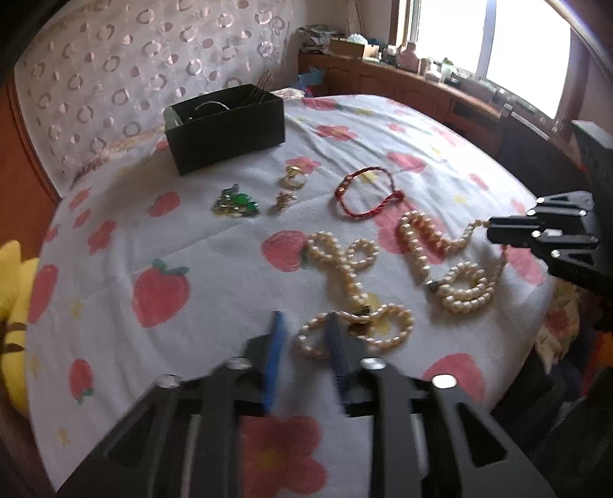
Looking at this photo, what's the depth of point (416, 349) in metres?
approx. 0.119 m
Tell me whether point (480, 262) is closer to the camera than point (354, 421).
no
Out of point (243, 262) and point (339, 73), which one is the farther away?
point (339, 73)
What is the distance between the camera and point (359, 424) in metres?
approx. 0.096 m
